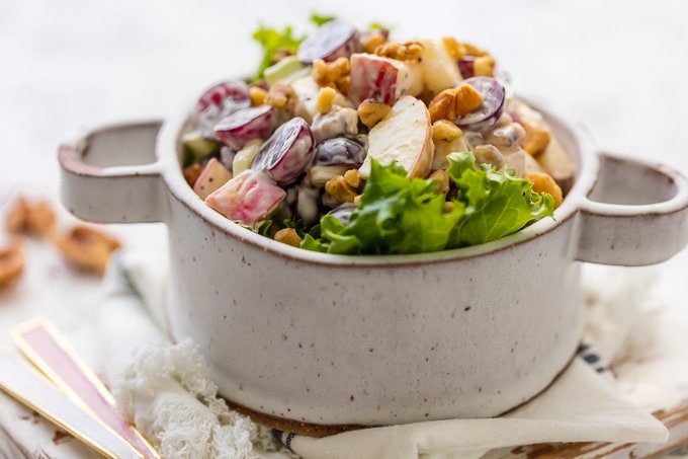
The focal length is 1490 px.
The distance between the lens and the apple slice located at column 403, row 139 is 441 millimetres.
The chopped walnut located at column 87, row 248 appears at a camera distance of 589 millimetres.
The z-distance from the camera to the purple grape located at column 286, row 151 is 443 millimetres.
The distance separating the bowl rim located at column 298, row 254 and the apple slice located at column 403, row 139 is roughly 49 millimetres.
When the spot at pixel column 427, row 286 and the spot at pixel column 560, row 127 are compared by distance to the camera, the closer is the spot at pixel column 427, row 286.
The scene depth at the bowl rim is 423 millimetres.
From where the picture was taken, the spot at pixel column 277, row 385 is about 455 millimetres away.
The spot at pixel column 404, row 96 sits 459 millimetres from the camera.
